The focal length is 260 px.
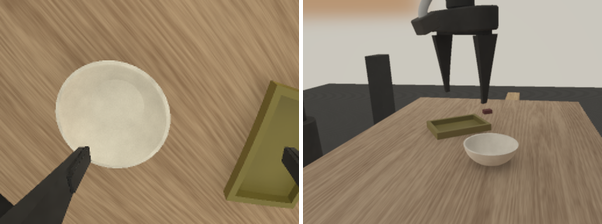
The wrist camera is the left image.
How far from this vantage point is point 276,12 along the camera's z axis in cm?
20.0

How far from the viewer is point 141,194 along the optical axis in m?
0.281

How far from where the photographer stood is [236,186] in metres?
0.252

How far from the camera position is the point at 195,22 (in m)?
0.209

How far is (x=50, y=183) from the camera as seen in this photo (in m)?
0.094

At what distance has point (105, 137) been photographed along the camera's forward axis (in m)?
0.244

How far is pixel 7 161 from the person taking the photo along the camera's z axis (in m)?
0.276
